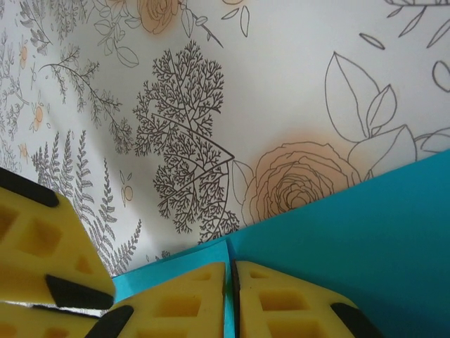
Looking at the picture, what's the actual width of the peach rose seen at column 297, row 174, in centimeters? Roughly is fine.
2 centimeters
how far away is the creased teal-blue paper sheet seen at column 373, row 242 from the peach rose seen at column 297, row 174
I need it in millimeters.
28 millimeters
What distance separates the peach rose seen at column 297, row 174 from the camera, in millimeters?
85 millimeters
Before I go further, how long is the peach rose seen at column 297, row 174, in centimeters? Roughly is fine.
3 centimeters
